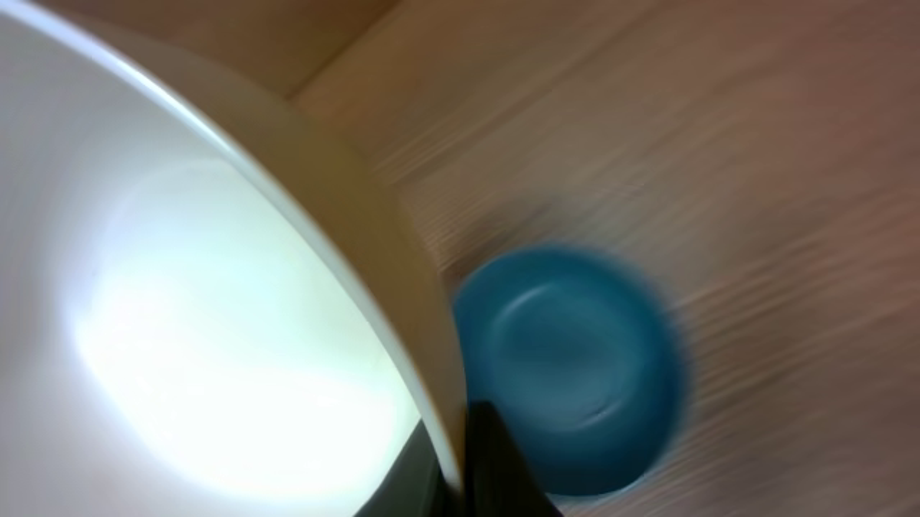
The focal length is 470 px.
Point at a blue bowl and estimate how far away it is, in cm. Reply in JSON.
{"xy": [572, 359], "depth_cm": 36.0}
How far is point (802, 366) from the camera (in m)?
0.308
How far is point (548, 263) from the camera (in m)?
0.369
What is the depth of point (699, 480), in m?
0.324
